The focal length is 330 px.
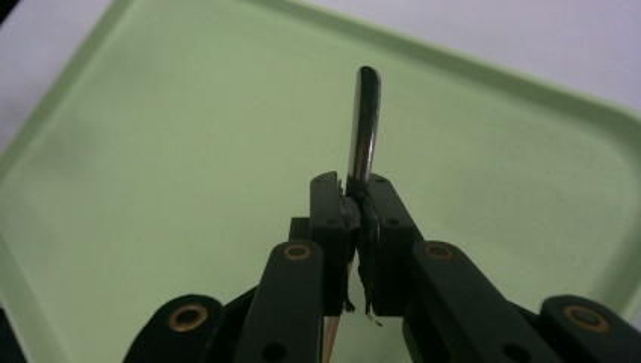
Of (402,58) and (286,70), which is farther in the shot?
(286,70)

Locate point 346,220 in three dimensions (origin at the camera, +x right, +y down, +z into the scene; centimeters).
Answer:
(0.7, 1.0, 8.7)

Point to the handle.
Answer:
(365, 126)

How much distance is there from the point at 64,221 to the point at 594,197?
316 mm

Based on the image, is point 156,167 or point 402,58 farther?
point 156,167

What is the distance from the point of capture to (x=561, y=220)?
0.421 ft

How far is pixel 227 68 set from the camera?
21.8 cm

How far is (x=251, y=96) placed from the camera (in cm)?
20.5

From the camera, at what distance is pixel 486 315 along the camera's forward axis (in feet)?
0.17

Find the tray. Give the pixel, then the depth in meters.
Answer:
(189,152), 0.212 meters

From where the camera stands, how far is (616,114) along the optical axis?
0.404 ft

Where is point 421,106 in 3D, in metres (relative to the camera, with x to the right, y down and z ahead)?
(0.050, -0.037, 0.162)

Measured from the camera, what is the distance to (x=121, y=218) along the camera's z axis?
0.718 ft

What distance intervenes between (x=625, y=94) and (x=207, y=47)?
0.23 m

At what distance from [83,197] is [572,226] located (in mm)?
292

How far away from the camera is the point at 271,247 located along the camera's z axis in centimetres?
17.3

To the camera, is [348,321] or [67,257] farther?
[67,257]

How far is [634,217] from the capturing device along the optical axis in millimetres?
120

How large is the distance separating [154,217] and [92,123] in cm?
11.2
